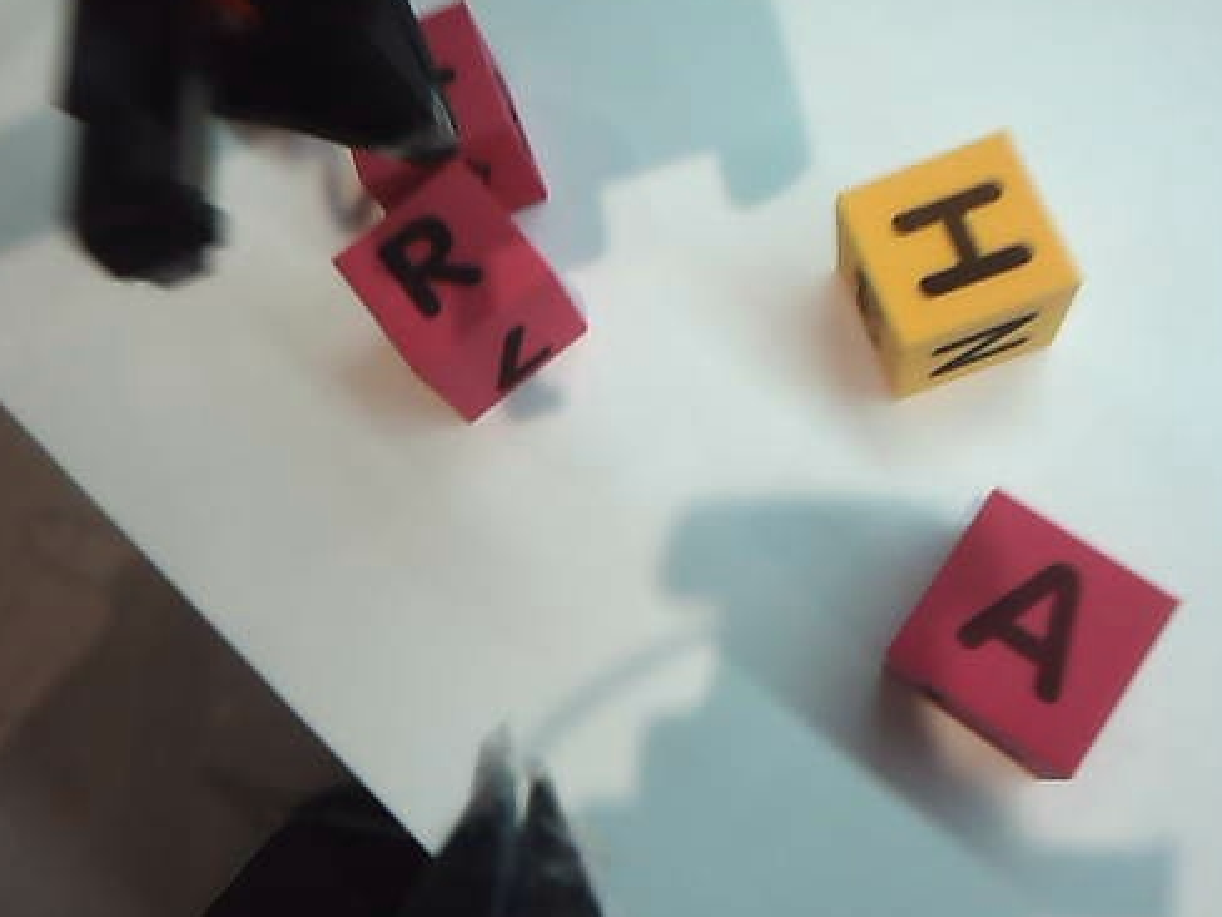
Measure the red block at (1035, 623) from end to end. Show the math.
Actual size ≈ 5.3 cm
Edge pixels: (971, 726), (1086, 544)
Size in the image = √((1086 − 971)² + (726 − 544)²) = 215 px
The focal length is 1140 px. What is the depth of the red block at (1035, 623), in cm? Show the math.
Depth = focal length × actual size / size in the image = 1140 × 5.3 / 215 = 28.1 cm
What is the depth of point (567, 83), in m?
0.413
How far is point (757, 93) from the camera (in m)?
0.397
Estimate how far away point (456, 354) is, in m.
0.335
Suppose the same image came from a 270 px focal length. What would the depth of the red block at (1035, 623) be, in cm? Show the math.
Depth = focal length × actual size / size in the image = 270 × 5.3 / 215 = 6.7 cm
